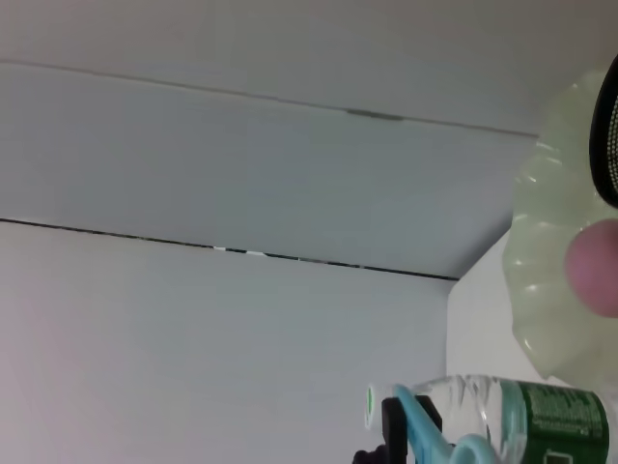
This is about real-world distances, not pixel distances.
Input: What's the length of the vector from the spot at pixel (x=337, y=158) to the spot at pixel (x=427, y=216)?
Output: ~16.1cm
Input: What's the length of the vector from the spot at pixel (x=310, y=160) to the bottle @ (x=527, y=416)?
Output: ~32.2cm
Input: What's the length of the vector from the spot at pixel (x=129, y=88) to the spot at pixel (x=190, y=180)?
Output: ~17.1cm
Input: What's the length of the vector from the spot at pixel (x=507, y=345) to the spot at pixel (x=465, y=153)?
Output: ~21.9cm
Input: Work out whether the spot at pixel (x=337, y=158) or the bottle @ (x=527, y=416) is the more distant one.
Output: The spot at pixel (x=337, y=158)
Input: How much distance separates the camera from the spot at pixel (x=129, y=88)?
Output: ~50.5cm
